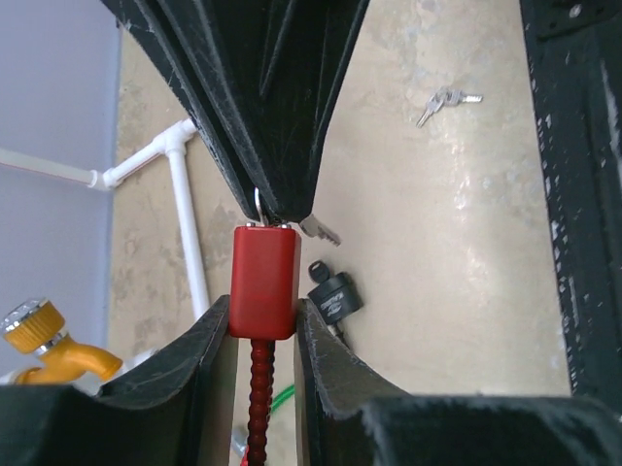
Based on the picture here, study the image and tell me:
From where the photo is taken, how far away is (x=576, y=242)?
1.369 feet

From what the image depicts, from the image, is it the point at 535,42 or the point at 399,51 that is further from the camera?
the point at 399,51

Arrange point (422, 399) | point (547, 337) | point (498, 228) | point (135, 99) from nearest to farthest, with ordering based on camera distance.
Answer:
1. point (422, 399)
2. point (547, 337)
3. point (498, 228)
4. point (135, 99)

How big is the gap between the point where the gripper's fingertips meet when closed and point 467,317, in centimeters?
36.7

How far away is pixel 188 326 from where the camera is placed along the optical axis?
647 mm

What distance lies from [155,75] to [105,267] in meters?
0.38

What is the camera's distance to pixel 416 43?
20.87 inches

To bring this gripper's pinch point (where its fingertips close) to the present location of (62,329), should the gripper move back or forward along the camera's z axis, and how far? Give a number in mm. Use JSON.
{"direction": "forward", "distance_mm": 160}

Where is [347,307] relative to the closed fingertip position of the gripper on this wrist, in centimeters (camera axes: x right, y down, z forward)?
(5.8, 6.3, 35.1)

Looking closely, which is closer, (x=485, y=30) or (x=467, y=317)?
(x=467, y=317)

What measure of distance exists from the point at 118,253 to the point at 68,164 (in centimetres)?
18.6

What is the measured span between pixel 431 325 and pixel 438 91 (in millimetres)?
276

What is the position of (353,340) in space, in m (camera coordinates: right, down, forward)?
(0.051, 0.132, 0.515)

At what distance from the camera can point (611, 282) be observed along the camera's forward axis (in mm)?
398

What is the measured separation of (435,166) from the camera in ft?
1.63

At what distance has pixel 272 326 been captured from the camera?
0.11 m

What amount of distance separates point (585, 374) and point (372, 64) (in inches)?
16.73

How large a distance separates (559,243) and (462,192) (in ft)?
0.36

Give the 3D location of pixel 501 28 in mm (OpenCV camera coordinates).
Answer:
(216, -232, 483)

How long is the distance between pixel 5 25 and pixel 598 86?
859 mm

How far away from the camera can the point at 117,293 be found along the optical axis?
0.74 meters

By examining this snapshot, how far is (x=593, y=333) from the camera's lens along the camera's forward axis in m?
0.40

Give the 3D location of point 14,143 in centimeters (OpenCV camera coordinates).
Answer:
(-48.9, -14.8, 65.8)

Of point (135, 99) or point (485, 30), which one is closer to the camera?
point (485, 30)

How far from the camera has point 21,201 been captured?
65.9 cm

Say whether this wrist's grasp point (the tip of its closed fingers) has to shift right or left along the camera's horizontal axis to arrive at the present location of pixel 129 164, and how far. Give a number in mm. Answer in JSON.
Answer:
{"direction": "left", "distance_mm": 308}

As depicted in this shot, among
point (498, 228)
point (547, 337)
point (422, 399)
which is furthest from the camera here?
point (498, 228)
